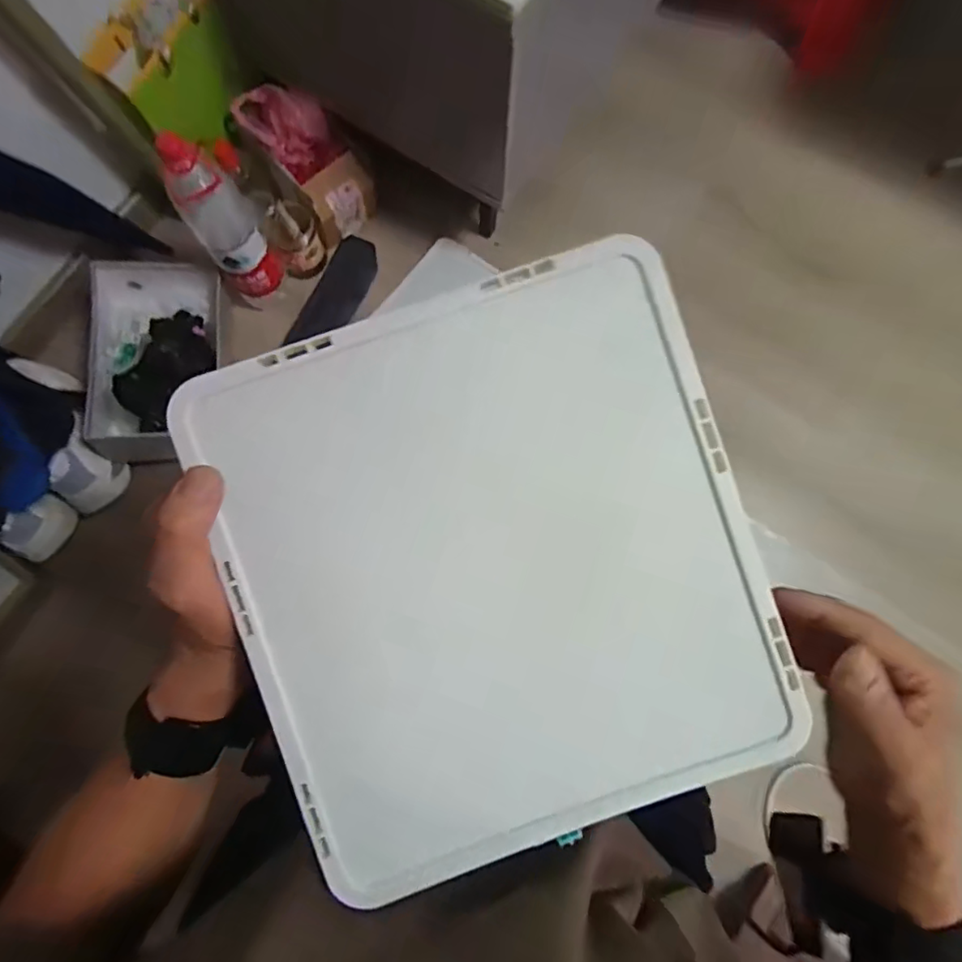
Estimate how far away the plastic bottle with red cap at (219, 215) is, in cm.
77.4
